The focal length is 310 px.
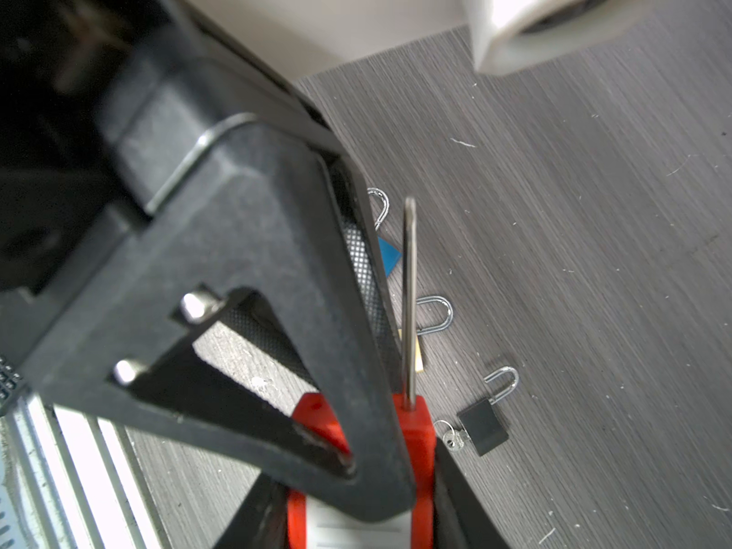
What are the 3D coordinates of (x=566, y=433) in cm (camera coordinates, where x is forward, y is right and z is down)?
(25.2, 16.3, 12.2)

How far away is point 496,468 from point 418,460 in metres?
0.220

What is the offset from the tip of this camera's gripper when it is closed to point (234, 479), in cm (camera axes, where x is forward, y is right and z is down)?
(15.6, -10.6, 10.7)

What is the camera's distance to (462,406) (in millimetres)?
256

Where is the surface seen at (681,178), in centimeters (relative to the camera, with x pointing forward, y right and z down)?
(28.1, 28.2, -8.1)

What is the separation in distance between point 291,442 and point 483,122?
0.305 metres

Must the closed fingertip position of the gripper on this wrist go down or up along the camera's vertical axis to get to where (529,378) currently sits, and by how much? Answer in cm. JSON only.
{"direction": "down", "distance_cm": 3.0}

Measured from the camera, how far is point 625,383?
257 mm

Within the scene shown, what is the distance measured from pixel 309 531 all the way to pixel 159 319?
0.201ft

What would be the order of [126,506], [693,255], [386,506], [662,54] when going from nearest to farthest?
[386,506], [126,506], [693,255], [662,54]

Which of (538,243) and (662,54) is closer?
(538,243)

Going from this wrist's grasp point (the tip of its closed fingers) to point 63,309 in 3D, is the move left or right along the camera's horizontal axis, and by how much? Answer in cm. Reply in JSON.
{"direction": "left", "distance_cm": 5.2}

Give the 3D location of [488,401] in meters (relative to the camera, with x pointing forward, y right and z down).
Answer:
(0.248, 0.098, 0.096)

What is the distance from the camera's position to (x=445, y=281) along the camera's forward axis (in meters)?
0.270

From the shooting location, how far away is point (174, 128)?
4.4 centimetres

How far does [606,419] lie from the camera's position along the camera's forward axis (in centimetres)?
25.3

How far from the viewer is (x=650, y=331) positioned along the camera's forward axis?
263 mm

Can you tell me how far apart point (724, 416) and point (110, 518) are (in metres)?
0.506

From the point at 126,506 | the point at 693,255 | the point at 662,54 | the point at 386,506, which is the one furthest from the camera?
the point at 662,54

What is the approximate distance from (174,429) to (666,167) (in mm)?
399

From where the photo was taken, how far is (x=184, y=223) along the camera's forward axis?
4.8 cm

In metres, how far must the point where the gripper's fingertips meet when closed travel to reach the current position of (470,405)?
0.191

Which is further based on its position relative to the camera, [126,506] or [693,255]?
[693,255]

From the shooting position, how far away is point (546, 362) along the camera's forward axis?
0.853 feet

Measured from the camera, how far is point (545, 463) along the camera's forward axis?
249mm
